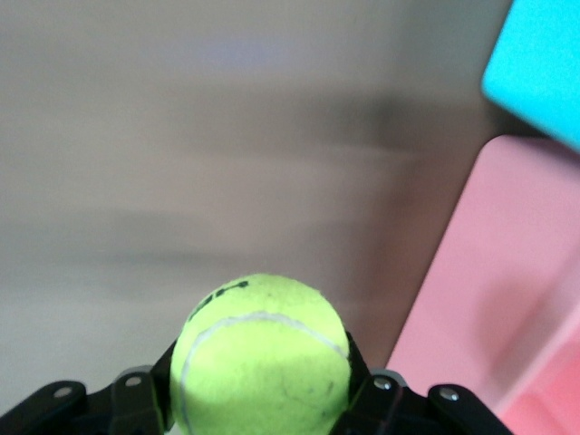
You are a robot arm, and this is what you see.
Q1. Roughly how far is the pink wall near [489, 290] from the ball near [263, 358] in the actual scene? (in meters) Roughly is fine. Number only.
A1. 0.14

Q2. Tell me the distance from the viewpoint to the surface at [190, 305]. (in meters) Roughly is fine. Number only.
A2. 0.22

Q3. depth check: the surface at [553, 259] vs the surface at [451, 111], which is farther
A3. surface at [451, 111]

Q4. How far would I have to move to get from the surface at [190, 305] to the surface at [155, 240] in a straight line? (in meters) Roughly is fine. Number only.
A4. 0.05

